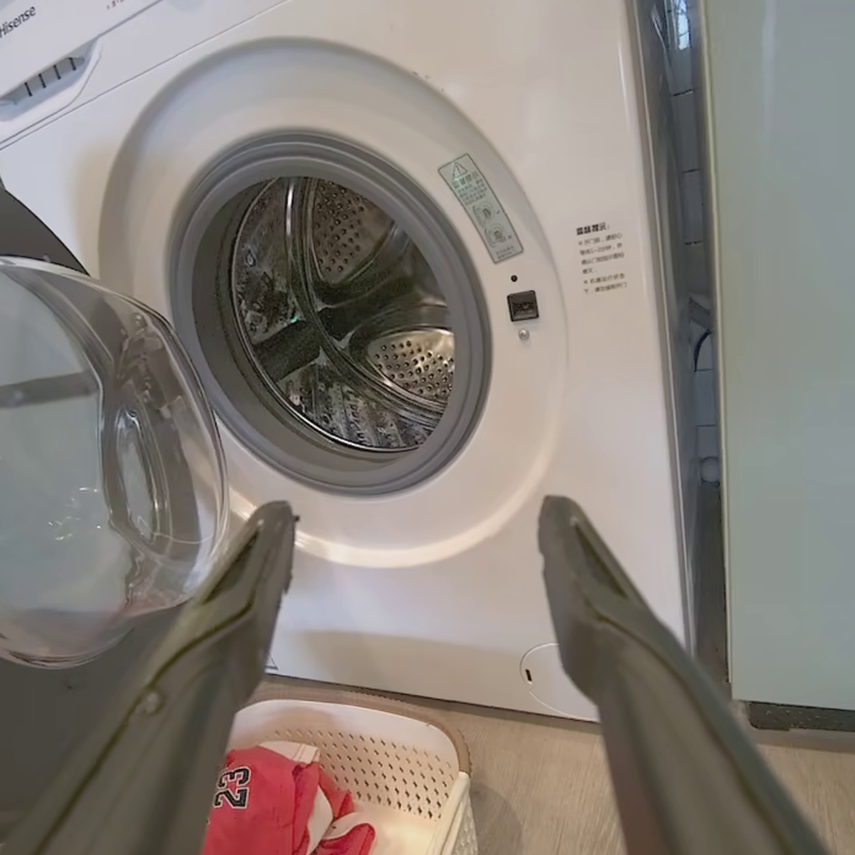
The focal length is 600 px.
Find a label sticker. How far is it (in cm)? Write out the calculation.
Position in the image: (464, 181)
Endpoints: (454, 161), (511, 257)
Size in pixels = sqrt((511 - 454)^2 + (257 - 161)^2) = 112 px
Real size ≈ 8.2 cm
Depth = focal length * real size / size in pixels = 600 * 8.2 / 112 = 43.9 cm
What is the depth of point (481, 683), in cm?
68.0
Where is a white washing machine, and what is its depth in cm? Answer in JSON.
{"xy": [338, 159], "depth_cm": 46.9}
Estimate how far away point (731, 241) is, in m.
0.39
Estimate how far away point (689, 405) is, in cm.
45.9
